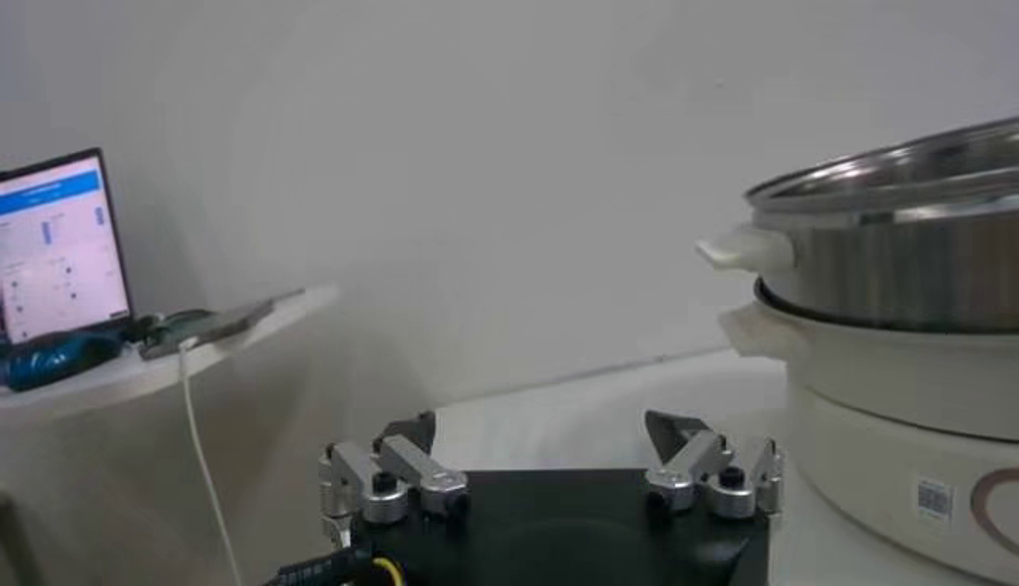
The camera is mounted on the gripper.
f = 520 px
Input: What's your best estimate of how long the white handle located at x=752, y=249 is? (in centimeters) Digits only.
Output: 6.6
